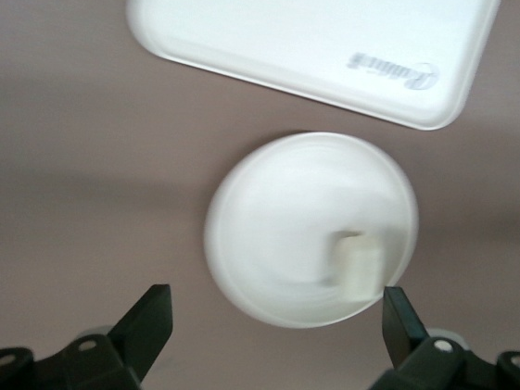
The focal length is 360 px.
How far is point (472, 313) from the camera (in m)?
0.42
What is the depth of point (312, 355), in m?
0.40
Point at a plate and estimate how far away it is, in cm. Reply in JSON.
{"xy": [278, 223], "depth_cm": 35.5}
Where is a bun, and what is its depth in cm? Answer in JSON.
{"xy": [361, 265], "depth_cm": 35.4}
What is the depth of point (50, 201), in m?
0.32
